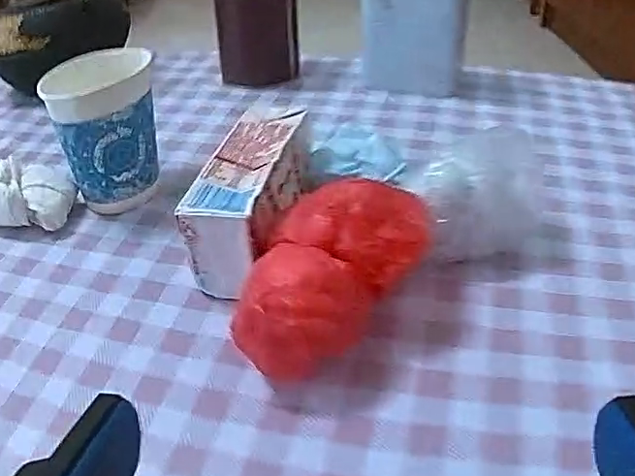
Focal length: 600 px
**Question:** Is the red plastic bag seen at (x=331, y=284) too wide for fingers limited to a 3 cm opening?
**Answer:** yep

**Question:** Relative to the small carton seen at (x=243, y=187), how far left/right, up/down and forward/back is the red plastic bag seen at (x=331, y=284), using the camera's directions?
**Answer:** right: 4 cm, then down: 4 cm, then back: 5 cm

